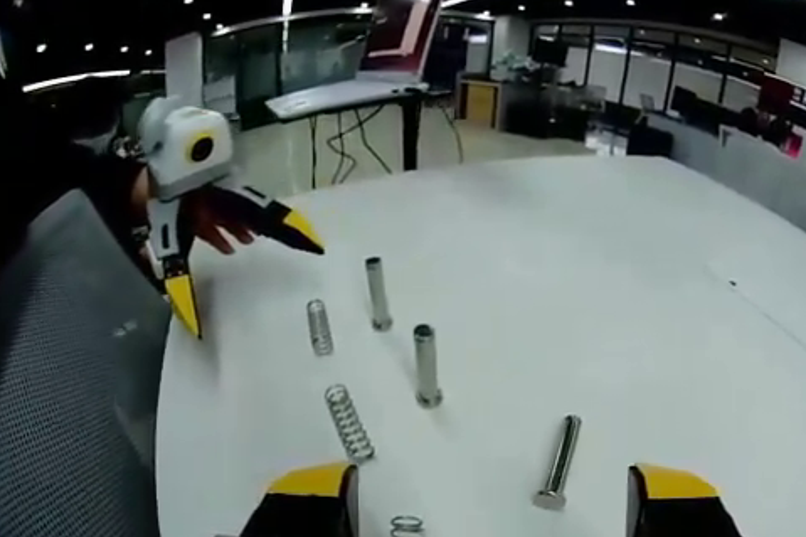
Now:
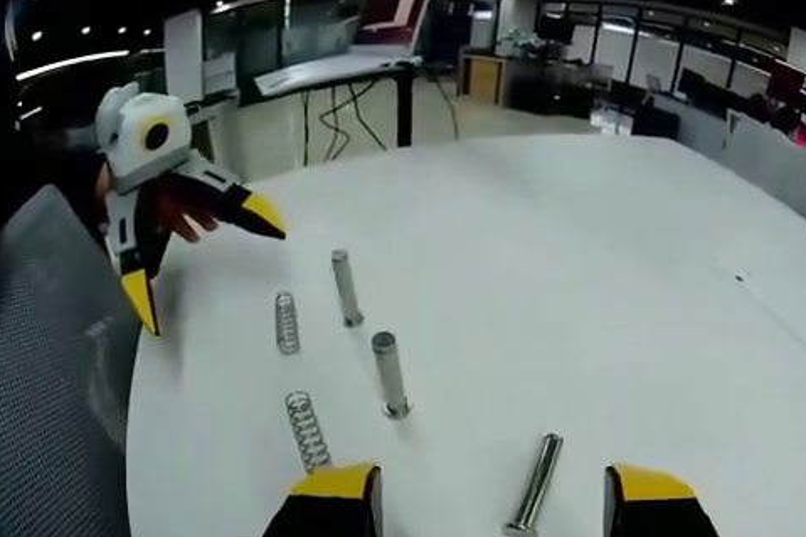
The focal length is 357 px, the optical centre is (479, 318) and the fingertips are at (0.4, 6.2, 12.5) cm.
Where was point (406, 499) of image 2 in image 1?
[439, 476]
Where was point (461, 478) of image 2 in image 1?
[491, 456]
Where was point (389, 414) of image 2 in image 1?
[423, 404]
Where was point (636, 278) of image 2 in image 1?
[638, 286]
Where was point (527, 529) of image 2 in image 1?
[556, 495]
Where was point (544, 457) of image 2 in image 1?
[565, 434]
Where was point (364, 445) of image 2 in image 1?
[400, 431]
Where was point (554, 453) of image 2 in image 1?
[574, 431]
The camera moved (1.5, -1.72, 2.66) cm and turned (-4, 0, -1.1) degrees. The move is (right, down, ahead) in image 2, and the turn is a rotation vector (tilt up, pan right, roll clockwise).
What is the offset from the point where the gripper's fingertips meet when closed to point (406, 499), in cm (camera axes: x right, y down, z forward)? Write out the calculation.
Same point in image 1: (439, 476)
Lens distortion: too large to triangulate
Estimated depth ≈ 16.0 cm
Right of the camera ≈ -3.7 cm
Down from the camera ≈ 9.1 cm
Offset = (right, down, depth) - fingertips = (-3.7, 9.1, 16.0) - (0.4, 6.2, 12.5) = (-4.1, 2.9, 3.5) cm
Between the fingers? no
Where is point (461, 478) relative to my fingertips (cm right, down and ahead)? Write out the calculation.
Same point in image 1: (491, 456)
Lens distortion: too large to triangulate
Estimated depth ≈ 17.1 cm
Right of the camera ≈ -0.9 cm
Down from the camera ≈ 8.3 cm
Offset = (right, down, depth) - fingertips = (-0.9, 8.3, 17.1) - (0.4, 6.2, 12.5) = (-1.3, 2.1, 4.6) cm
Between the fingers? no
